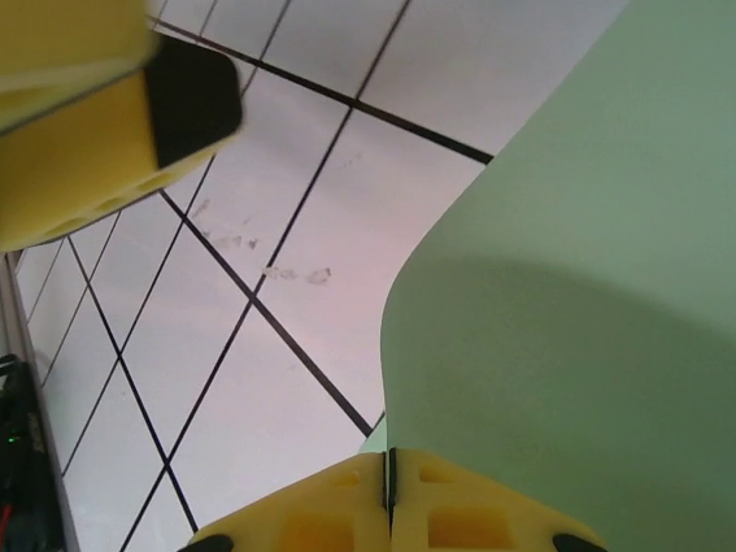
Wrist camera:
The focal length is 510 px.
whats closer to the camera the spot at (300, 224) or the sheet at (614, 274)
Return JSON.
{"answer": "sheet at (614, 274)"}
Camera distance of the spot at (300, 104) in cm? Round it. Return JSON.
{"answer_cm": 26}
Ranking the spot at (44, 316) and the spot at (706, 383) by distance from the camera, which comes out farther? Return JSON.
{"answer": "spot at (44, 316)"}
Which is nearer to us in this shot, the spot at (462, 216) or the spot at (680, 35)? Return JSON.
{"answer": "spot at (680, 35)"}
